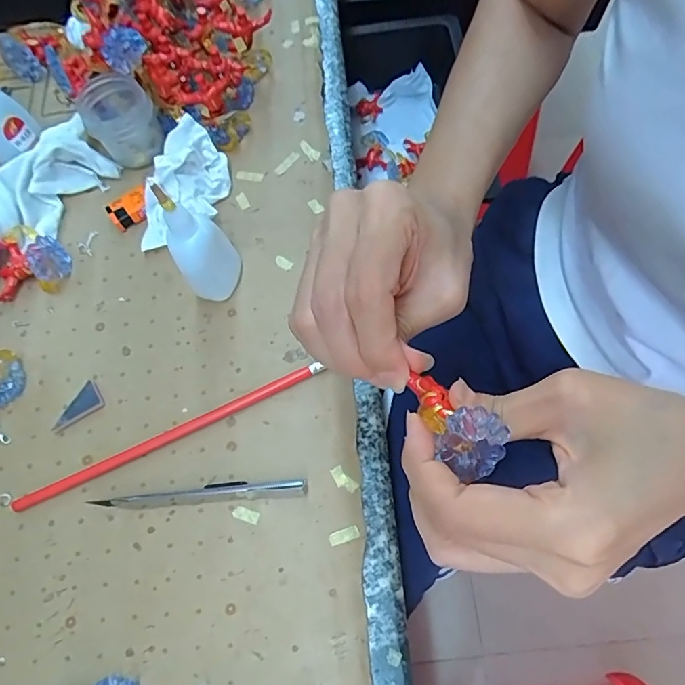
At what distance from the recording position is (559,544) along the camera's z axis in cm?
14.3

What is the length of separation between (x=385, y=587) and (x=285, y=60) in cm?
44.5

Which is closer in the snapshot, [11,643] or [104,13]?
[11,643]

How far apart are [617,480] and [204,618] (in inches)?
9.87

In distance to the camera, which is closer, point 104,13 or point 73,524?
point 73,524

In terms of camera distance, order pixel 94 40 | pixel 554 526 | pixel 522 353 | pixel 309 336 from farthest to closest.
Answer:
pixel 94 40 > pixel 522 353 > pixel 309 336 > pixel 554 526

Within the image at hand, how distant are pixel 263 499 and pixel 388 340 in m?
0.174

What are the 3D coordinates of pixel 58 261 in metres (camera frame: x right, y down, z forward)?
(-0.217, -0.060, 0.393)

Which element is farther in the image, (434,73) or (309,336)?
(434,73)

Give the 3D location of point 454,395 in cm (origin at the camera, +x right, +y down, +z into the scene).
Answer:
(4.6, 2.2, 19.4)

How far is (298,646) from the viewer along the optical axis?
272mm

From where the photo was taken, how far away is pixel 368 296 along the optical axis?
18.2 centimetres

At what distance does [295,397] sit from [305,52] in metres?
0.328

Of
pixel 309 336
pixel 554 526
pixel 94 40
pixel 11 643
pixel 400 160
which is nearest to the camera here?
pixel 554 526

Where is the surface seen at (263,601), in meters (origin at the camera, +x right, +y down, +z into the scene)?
(-0.047, 0.158, 0.284)

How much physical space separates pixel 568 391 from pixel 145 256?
1.095 feet

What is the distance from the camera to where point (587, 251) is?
1.048 ft

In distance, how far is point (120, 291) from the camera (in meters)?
0.388

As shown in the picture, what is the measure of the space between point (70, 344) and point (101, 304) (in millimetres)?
37

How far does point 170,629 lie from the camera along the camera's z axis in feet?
0.933

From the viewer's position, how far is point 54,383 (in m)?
0.360

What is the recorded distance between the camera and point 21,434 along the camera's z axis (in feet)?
1.141

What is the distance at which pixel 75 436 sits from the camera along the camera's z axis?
13.45 inches
